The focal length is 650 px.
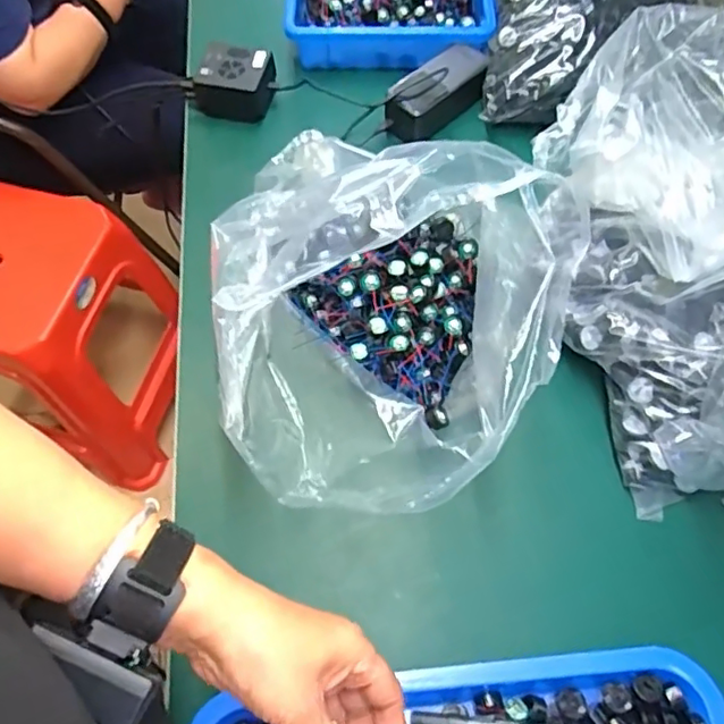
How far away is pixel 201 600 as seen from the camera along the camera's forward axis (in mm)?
319

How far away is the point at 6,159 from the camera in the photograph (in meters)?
1.073

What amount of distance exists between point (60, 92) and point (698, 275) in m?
0.898

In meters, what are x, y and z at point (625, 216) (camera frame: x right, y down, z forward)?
(0.222, -0.123, 0.543)

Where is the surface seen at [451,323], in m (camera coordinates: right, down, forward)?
(0.078, -0.033, 0.567)

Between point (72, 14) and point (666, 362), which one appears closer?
point (666, 362)

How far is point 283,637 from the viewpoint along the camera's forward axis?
326mm

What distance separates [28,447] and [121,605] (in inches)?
3.42

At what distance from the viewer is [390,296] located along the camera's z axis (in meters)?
0.576

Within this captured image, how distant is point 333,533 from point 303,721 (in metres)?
0.234

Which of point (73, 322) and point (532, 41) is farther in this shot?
point (73, 322)

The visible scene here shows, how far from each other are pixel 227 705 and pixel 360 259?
0.368 metres

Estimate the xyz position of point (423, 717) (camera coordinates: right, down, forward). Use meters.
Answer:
(0.045, 0.259, 0.471)

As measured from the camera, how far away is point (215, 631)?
317mm

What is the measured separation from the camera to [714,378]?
0.500m

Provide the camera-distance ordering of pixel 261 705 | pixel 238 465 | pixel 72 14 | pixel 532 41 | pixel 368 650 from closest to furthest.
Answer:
1. pixel 261 705
2. pixel 368 650
3. pixel 238 465
4. pixel 532 41
5. pixel 72 14

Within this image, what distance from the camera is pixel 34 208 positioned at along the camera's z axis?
1.044m

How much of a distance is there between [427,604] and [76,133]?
0.905 metres

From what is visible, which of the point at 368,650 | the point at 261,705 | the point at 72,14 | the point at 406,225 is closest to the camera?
the point at 261,705

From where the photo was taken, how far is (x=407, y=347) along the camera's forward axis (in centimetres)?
55.4

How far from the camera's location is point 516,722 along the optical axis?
0.464 meters

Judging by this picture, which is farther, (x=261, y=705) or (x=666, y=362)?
(x=666, y=362)

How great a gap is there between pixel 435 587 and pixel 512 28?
0.607 meters
